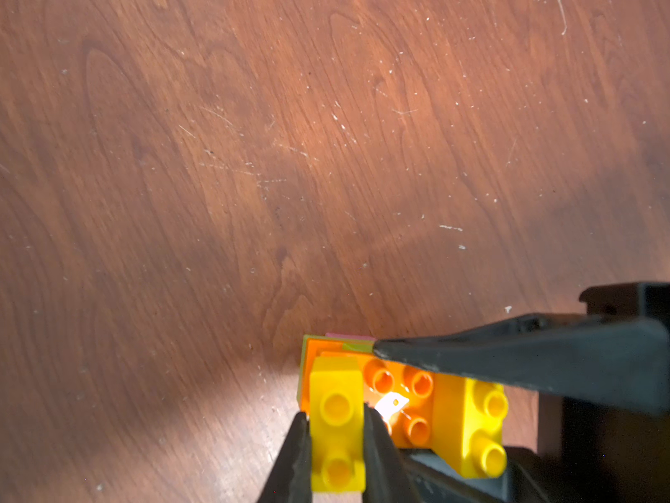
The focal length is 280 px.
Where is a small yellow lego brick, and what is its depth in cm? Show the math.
Location: (337, 381)
Opposite edges: (309, 424), (363, 423)
Size in the image = √((363 − 309)² + (424 − 423)²) = 54 px
Real size ≈ 1.5 cm
Depth = focal length × real size ÷ size in the image = 280 × 1.5 ÷ 54 = 7.8 cm
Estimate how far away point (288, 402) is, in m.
0.161
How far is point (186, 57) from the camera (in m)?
0.164
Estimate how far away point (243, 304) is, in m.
0.160
